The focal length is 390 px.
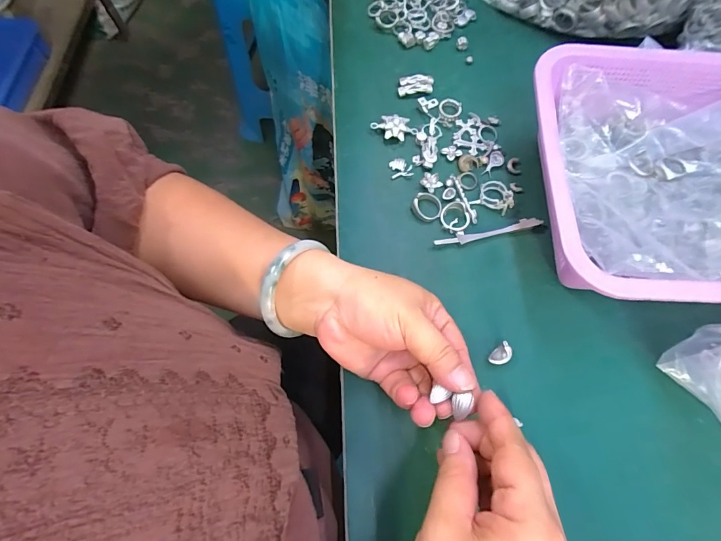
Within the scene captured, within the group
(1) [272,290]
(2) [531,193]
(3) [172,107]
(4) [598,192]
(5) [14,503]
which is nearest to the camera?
(5) [14,503]

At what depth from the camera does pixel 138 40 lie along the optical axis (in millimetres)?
1385

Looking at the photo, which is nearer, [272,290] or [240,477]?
[240,477]

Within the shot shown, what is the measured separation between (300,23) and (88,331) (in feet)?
1.870

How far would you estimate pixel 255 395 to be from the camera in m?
0.215

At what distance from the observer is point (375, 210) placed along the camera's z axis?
352 millimetres

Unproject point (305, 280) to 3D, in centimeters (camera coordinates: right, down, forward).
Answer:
(-3.5, 0.6, 25.4)

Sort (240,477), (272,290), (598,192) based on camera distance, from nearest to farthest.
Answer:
1. (240,477)
2. (272,290)
3. (598,192)

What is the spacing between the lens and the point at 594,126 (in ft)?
1.098

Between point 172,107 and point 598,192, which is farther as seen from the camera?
point 172,107

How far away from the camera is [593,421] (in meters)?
0.285

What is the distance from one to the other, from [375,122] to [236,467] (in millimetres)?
310

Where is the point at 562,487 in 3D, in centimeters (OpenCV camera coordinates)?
(14.5, 15.4, 27.2)

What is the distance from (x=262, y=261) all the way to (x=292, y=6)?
1.642 feet

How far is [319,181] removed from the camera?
90.7 centimetres

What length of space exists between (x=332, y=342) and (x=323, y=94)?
53.2 centimetres

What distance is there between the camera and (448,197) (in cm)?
34.7

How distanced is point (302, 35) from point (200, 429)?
1.929 feet

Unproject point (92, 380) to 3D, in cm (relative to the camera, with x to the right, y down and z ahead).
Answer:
(-10.2, 4.1, 15.8)

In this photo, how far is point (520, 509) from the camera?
171 mm

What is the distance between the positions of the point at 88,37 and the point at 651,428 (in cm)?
193.2

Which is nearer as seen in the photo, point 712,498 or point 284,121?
point 712,498

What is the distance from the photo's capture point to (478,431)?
22.6 cm
